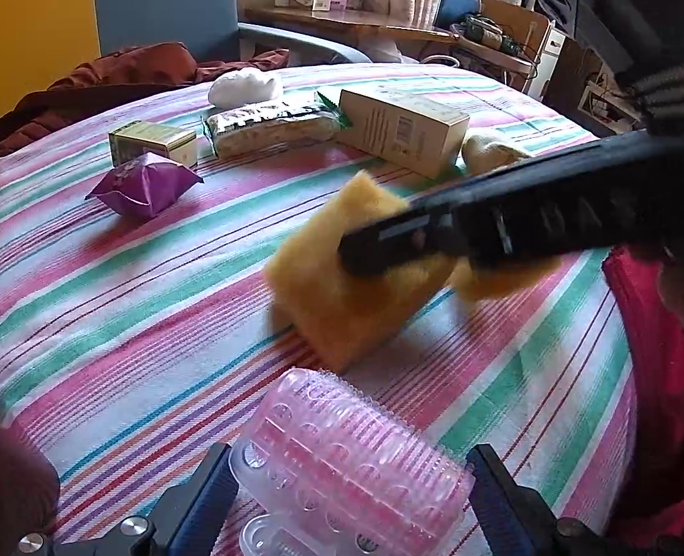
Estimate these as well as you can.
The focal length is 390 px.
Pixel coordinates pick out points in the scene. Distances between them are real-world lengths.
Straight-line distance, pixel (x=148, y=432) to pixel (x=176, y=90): 0.43m.
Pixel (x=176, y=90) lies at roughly 0.41m from the camera.
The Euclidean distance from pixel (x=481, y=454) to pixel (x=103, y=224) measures 0.24m.
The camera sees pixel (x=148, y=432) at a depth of 0.12m.
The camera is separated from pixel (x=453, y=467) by 0.10m.
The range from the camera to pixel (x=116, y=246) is 0.20m.
